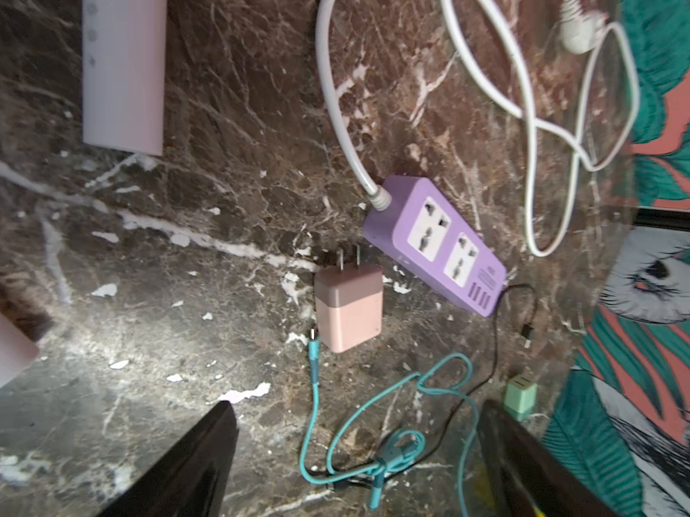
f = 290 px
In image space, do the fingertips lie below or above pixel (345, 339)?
The fingertips appear below pixel (345, 339) in the frame.

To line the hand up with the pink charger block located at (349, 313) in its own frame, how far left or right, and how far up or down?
The alignment correction needed for the pink charger block located at (349, 313) in the end effector's frame is 3 mm to the left and 25 mm down.

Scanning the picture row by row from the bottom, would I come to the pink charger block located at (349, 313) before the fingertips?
No.

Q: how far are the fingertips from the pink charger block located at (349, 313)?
The straight-line distance between the gripper tips and the pink charger block located at (349, 313) is 85 mm.

